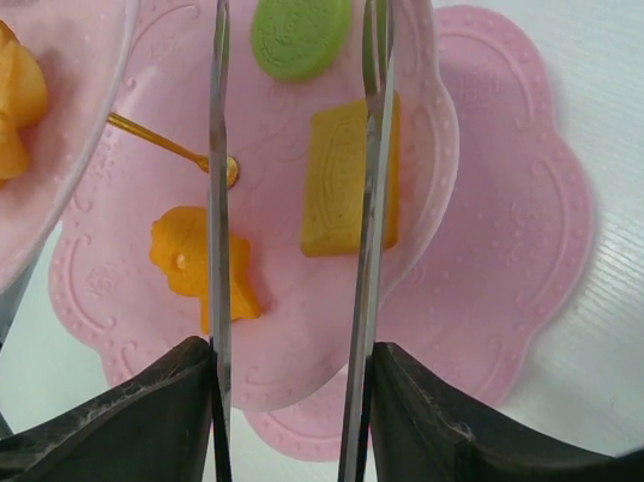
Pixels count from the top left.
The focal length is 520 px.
gap fingertips the yellow pastry at (336, 152)	0.07 metres
